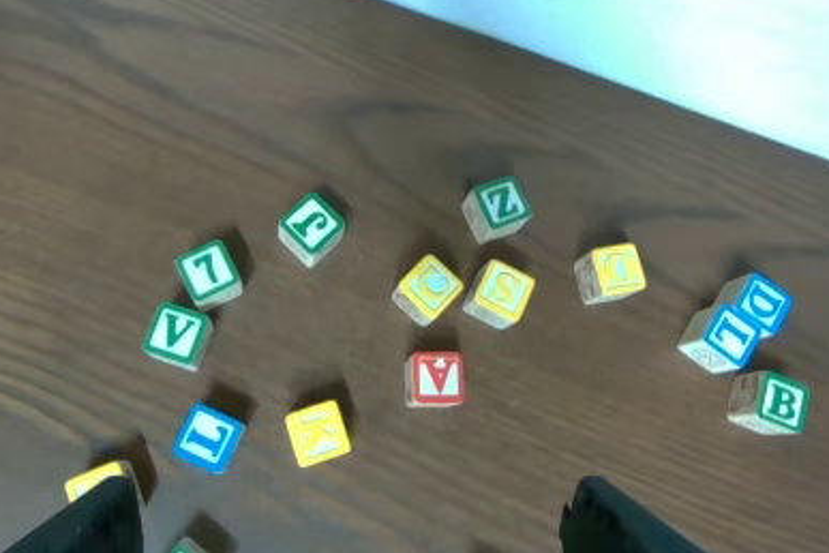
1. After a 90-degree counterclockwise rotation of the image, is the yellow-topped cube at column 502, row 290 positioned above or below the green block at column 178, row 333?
above
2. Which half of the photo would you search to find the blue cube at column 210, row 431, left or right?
left
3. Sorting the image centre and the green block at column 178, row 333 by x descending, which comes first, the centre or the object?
the centre
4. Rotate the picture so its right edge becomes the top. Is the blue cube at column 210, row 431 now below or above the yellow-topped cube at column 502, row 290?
below
